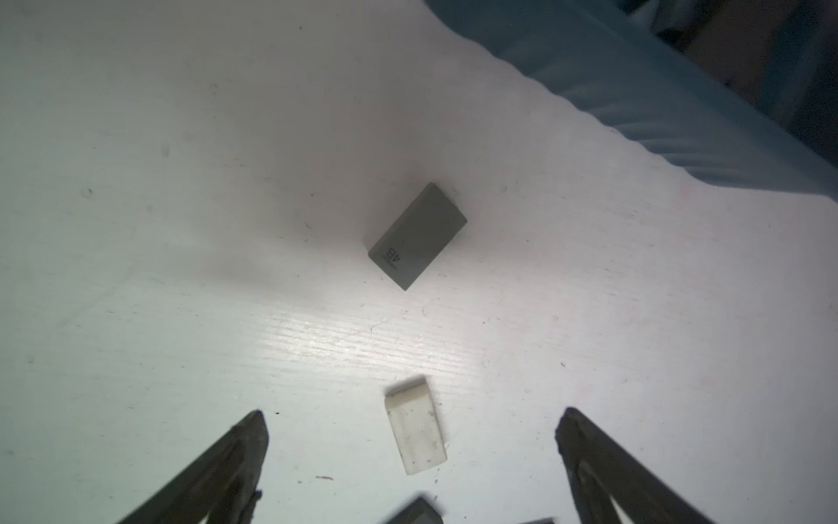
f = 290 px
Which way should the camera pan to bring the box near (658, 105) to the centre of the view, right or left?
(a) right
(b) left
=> a
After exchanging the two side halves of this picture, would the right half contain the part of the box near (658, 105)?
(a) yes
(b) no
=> b
